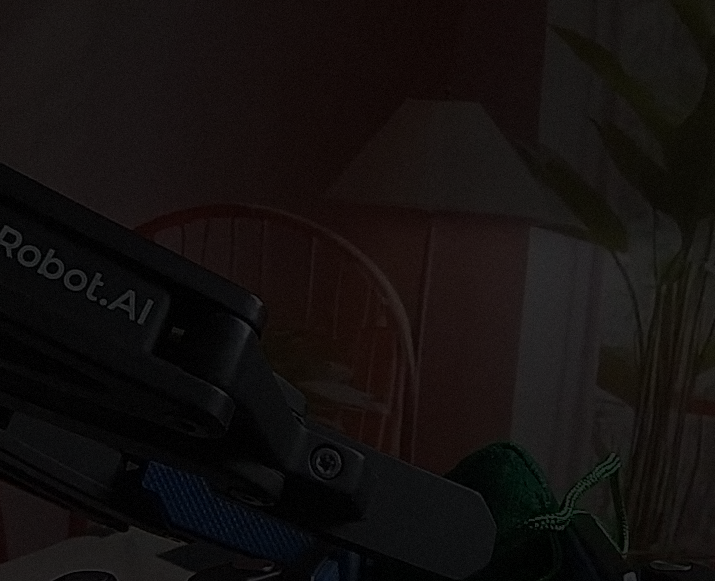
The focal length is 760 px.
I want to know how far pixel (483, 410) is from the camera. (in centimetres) Somewhere near 85.4 centimetres.
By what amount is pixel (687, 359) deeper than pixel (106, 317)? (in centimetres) Around 72.5 centimetres, I think.
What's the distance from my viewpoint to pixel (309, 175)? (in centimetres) Roughly 83.2 centimetres from the viewpoint.
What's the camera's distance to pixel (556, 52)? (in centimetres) Depth: 79.3 centimetres.
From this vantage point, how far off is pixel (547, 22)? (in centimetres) I'd say 78.9 centimetres.
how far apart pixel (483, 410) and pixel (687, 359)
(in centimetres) Straight line: 24.8 centimetres.
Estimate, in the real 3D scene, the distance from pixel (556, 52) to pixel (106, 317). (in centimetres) About 78.6 centimetres, straight-line.
